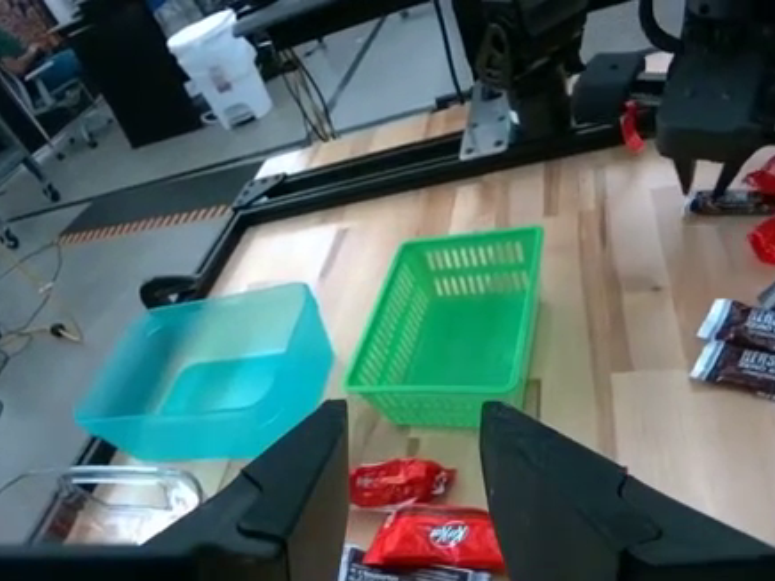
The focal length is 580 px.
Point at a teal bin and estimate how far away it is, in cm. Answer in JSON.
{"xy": [219, 363], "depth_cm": 53.4}
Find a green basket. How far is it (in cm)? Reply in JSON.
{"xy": [452, 329], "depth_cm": 44.8}
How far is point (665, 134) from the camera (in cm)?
34.0
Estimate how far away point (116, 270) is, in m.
2.951
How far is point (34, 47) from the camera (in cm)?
413.2
